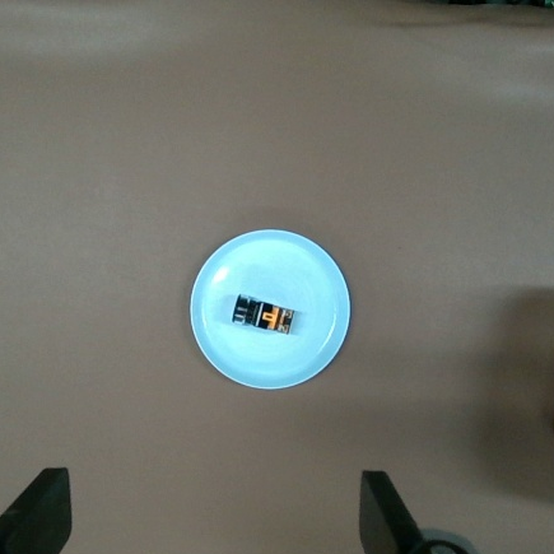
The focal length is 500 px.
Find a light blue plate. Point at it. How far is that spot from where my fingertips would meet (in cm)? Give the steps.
Where the fingertips would meet: at (215, 497), depth ≈ 16.4 cm
Light blue plate: at (274, 266), depth ≈ 58.8 cm
Forward = object depth - fingertip depth = 58.8 - 16.4 = 42.4 cm
Right of the fingertips ≈ 4.4 cm
Down from the fingertips ≈ -11.5 cm
Straight-line distance = √(forward² + right² + down²) = √(42.4² + 4.4² + (-11.5)²) = 44.2 cm
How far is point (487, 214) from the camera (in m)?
0.585
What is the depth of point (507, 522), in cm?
59.4
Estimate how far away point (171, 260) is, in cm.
59.5
